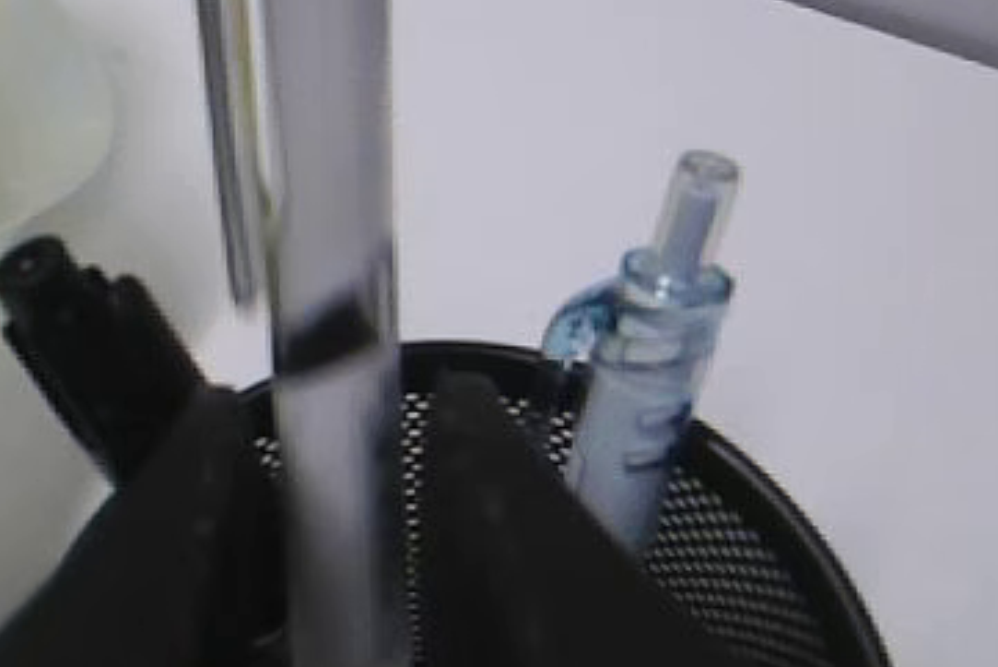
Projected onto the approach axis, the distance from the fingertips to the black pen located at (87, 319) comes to 12 millimetres.
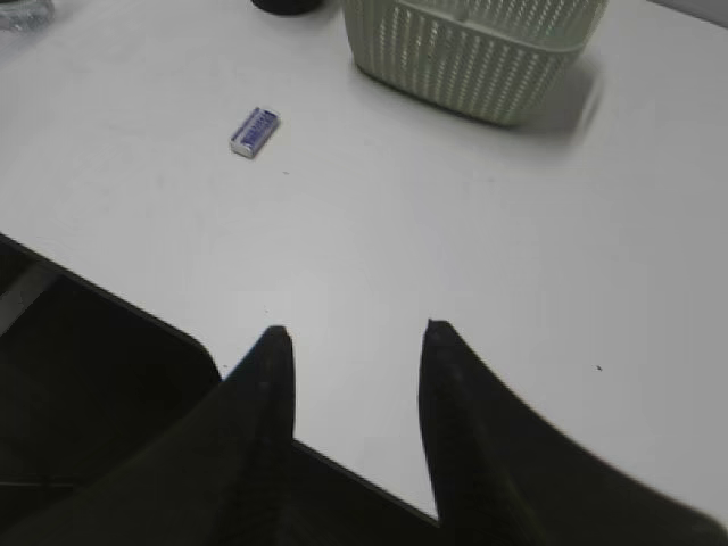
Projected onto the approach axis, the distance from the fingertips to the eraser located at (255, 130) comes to 355 millimetres.
